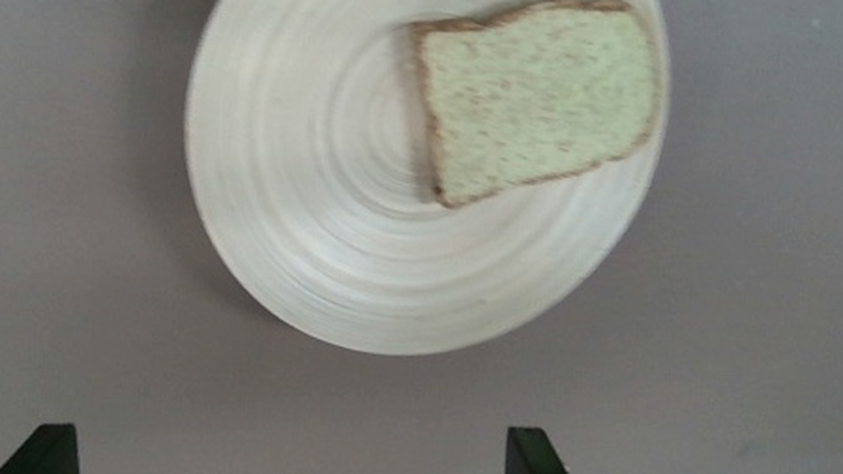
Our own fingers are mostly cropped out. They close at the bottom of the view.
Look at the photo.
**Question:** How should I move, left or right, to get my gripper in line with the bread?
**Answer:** With the gripper as reference, the bread sits to the right.

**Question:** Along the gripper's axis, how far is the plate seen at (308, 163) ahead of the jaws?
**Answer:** In the pointing direction, the distance still to close between the jaws and the plate is 11.3in.

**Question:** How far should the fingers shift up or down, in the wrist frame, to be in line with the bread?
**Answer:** According to the wrist camera, the bread sits relative to the claw's center line at 3.9in up.

